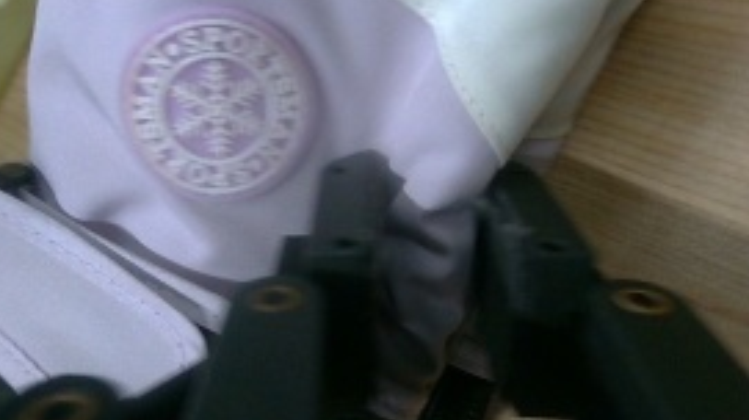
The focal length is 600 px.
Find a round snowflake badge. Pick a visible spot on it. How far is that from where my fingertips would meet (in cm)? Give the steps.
Where the fingertips would meet: at (411, 214), depth ≈ 11.2 cm
Round snowflake badge: at (219, 100), depth ≈ 8.9 cm
Ahead = object depth - fingertip depth = 8.9 - 11.2 = -2.3 cm
Right of the fingertips ≈ -3.0 cm
Down from the fingertips ≈ -1.8 cm
Total distance = √(ahead² + right² + down²) = √((-2.3)² + (-3.0)² + (-1.8)²) = 4.2 cm
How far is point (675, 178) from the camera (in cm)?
10.9
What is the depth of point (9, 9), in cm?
24.4
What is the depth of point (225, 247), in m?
0.096
